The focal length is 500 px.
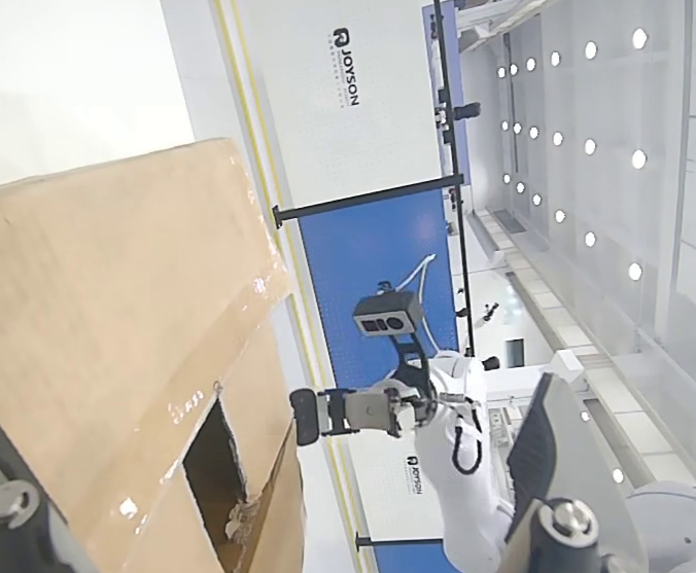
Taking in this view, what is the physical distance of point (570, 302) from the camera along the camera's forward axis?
7.163m

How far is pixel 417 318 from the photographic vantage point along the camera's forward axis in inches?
19.60

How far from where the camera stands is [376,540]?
3863mm

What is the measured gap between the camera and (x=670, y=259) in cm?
576.5

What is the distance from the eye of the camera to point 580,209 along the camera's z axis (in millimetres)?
7056

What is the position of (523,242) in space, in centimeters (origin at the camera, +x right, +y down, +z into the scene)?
(251.6, -61.7, 747.5)

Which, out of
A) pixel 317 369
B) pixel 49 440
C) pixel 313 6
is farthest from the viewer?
pixel 317 369

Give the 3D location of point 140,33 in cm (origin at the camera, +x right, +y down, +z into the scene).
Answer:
(-23.8, -29.1, 58.3)

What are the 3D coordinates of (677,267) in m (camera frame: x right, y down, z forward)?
(3.630, -0.197, 5.720)

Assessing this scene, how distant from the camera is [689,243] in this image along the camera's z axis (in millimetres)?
5544

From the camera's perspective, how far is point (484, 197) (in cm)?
753.4

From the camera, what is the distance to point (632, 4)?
5.949 meters

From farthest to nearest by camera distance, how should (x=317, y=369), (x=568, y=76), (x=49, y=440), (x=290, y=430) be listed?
(x=568, y=76), (x=317, y=369), (x=290, y=430), (x=49, y=440)

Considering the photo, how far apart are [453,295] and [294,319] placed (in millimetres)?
1043

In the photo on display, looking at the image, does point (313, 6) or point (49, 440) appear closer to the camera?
point (49, 440)

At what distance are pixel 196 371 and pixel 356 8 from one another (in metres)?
2.963

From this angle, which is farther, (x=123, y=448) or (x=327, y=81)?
(x=327, y=81)

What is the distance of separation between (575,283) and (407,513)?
467.9 centimetres

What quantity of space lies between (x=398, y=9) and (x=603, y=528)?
3.069 metres

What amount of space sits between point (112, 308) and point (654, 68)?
6900mm

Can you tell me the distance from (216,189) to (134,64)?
35.9cm

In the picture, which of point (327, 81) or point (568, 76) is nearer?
point (327, 81)

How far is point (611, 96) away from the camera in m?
6.400
